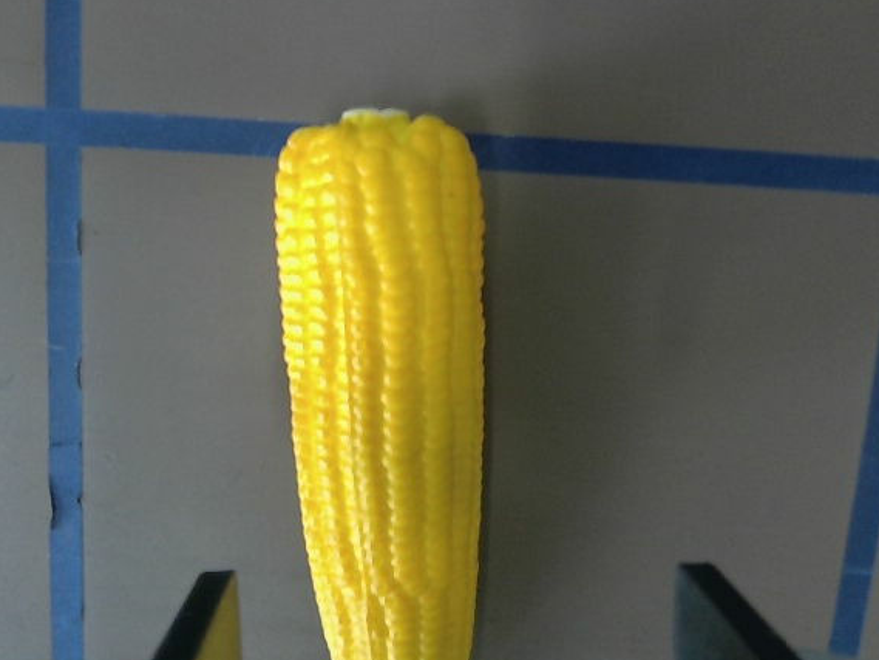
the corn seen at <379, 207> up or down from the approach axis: up
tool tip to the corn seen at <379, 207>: 86 millimeters
